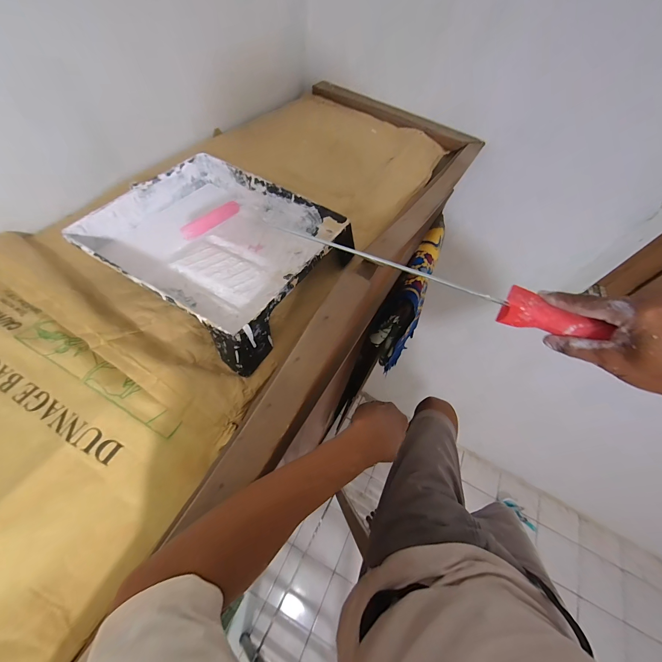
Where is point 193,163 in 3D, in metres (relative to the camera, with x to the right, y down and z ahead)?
(-0.265, -0.322, 0.563)

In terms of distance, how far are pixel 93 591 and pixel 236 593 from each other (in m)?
0.17

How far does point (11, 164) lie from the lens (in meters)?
0.47

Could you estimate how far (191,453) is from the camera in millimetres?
351

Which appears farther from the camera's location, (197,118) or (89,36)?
(197,118)

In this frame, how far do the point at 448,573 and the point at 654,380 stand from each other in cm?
35.7

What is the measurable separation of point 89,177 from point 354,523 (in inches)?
44.66

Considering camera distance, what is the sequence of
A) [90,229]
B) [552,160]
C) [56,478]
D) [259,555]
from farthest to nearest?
[552,160]
[90,229]
[56,478]
[259,555]

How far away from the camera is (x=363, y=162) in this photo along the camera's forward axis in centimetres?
71.3

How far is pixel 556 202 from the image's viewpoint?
1.00m

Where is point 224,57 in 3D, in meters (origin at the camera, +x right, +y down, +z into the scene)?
(-0.249, -0.636, 0.680)

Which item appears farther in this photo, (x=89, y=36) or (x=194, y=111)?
(x=194, y=111)

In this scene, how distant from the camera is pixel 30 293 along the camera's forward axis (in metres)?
0.40

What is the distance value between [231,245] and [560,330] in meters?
0.47

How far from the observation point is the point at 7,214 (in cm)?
48.6

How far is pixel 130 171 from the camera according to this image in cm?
61.5

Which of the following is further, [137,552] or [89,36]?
[89,36]

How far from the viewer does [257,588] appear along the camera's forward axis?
1761mm

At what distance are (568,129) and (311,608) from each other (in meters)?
2.76

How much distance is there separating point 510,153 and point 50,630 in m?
1.49

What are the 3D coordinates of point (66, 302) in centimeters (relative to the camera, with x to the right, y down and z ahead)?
(-36.4, -4.0, 40.3)

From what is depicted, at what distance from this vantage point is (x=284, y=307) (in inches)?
19.05

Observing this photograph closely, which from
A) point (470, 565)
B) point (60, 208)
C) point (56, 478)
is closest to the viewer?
point (56, 478)
